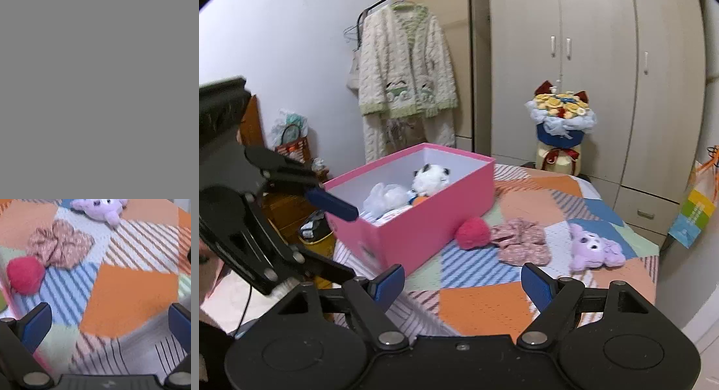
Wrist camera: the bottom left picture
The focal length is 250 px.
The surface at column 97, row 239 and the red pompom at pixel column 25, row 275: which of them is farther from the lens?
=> surface at column 97, row 239
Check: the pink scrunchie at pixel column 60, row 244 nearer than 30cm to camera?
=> nope
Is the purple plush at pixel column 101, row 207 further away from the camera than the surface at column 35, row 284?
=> yep
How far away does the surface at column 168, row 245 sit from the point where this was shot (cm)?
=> 39.6
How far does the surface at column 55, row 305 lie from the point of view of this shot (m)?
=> 0.348
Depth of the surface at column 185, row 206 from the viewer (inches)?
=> 34.8
